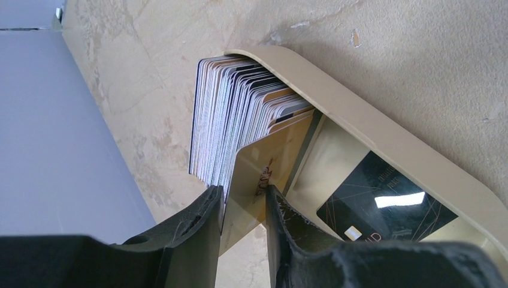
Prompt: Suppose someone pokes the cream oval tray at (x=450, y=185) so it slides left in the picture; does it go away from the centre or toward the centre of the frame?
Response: Toward the centre

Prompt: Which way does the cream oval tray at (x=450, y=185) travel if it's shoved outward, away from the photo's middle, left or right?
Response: Right

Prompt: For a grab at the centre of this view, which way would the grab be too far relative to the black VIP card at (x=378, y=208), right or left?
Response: Left

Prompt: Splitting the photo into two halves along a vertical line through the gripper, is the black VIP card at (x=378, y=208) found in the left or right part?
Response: Right

